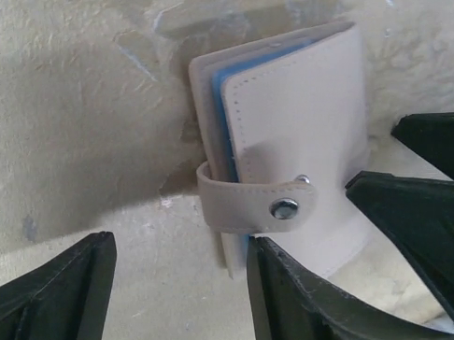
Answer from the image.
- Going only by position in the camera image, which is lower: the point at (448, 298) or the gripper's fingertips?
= the point at (448, 298)
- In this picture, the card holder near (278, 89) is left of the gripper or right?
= right
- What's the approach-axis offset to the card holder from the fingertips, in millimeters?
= 39
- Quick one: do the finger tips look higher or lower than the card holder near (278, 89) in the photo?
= lower
